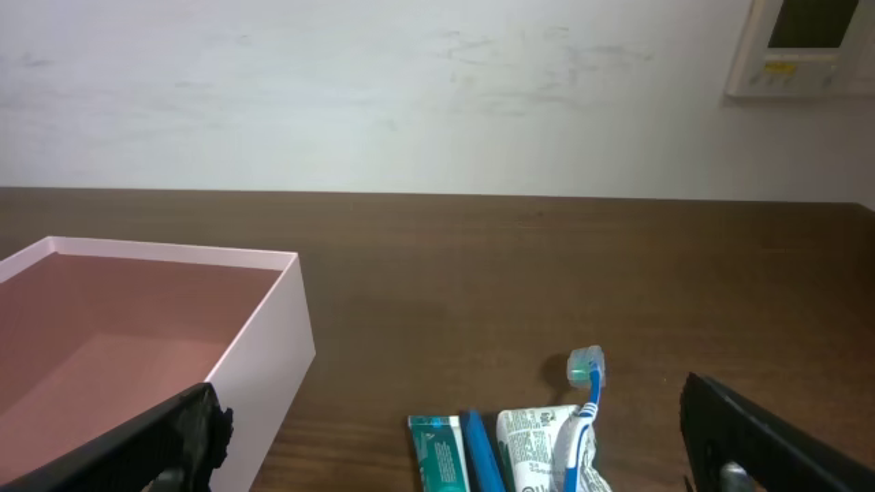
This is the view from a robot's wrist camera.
1. How far in front of the end effector tip, along its axis, is the toothpaste tube near (435, 431)?
0.131 metres ahead.
2. To get the tool pointing straight at the toothpaste tube near (435, 431), which way do I go and by how much?
0.000 metres to the right and 0.149 metres down in the tool frame.
